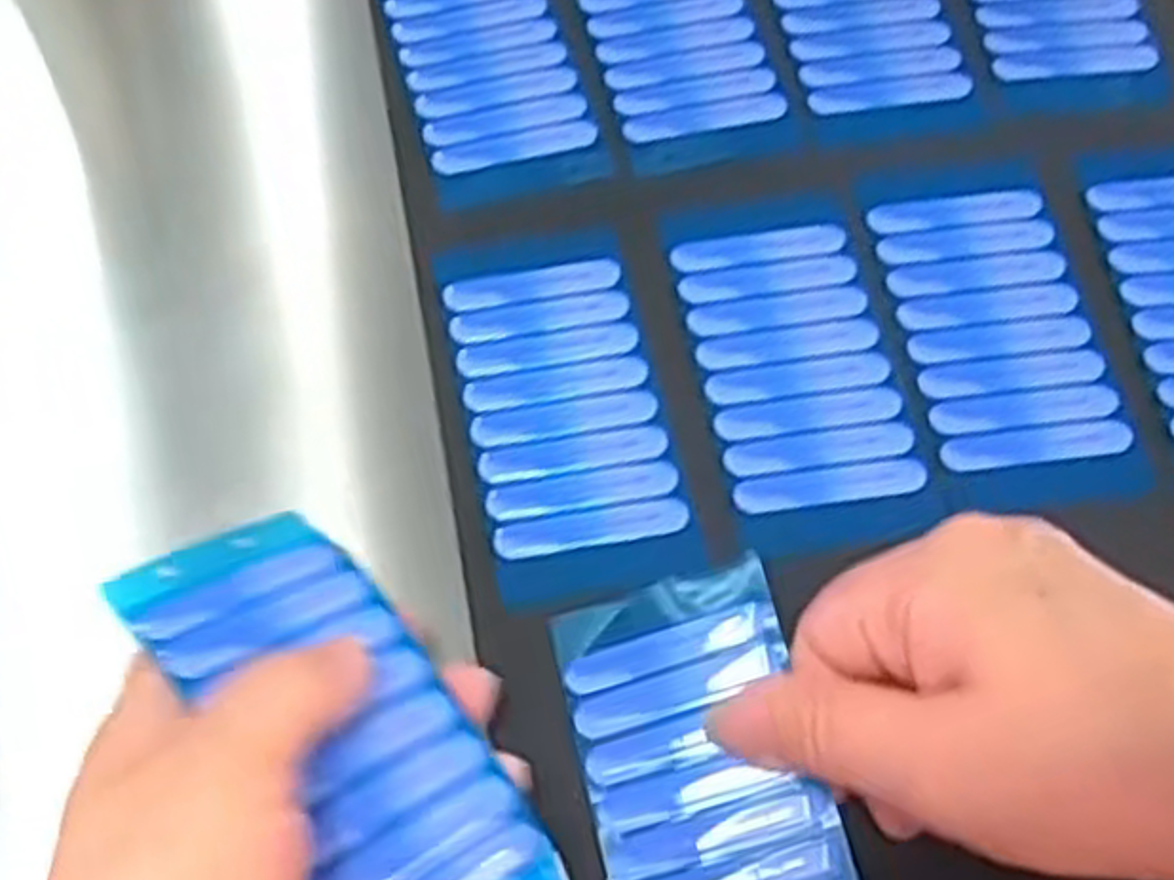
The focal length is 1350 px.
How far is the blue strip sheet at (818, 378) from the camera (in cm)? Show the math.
Edges: (755, 207), (847, 547)
True size ≈ 9.9 cm
Size in the image = √((847 - 755)² + (547 - 207)²) = 352 px
Depth = focal length × true size / size in the image = 1350 × 9.9 / 352 = 38.0 cm
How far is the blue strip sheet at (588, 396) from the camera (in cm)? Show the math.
Edges: (513, 244), (610, 595)
True size ≈ 10.1 cm
Size in the image = √((610 - 513)² + (595 - 244)²) = 364 px
Depth = focal length × true size / size in the image = 1350 × 10.1 / 364 = 37.5 cm
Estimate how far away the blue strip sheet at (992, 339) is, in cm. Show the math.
Edges: (957, 175), (1050, 506)
True size ≈ 9.8 cm
Size in the image = √((1050 - 957)² + (506 - 175)²) = 344 px
Depth = focal length × true size / size in the image = 1350 × 9.8 / 344 = 38.5 cm
